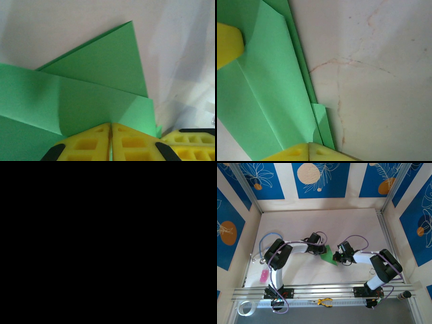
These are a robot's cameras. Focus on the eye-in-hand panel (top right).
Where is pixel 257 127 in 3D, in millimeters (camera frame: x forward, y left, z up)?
(115, 43, -30)

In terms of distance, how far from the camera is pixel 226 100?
129 mm

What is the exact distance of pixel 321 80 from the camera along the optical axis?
0.084 meters

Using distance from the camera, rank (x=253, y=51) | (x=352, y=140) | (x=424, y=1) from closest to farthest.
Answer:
(x=424, y=1) → (x=352, y=140) → (x=253, y=51)

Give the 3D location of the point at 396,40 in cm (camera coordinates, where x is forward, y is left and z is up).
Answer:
(6.6, -2.4, 1.3)

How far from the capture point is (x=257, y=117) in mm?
113

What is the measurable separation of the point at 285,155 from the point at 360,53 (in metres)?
0.051

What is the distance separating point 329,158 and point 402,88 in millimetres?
39

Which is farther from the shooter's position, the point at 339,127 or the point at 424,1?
the point at 339,127

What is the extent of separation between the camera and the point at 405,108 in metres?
0.067

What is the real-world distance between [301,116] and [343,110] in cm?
2.2

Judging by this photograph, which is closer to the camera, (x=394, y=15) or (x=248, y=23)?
(x=394, y=15)

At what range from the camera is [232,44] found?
0.096 m

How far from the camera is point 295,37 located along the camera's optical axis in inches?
3.38

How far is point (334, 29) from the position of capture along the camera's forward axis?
3.03 inches

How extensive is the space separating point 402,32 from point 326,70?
33 millimetres

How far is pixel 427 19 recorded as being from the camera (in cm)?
6.0

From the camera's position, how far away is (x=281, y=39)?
0.288 feet

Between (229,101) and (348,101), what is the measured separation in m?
0.093

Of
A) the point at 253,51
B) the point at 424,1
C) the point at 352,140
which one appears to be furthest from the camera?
the point at 253,51

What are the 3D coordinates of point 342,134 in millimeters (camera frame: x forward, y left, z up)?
(82, -8, -24)

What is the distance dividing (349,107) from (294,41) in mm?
39

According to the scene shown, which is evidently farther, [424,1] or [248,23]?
[248,23]
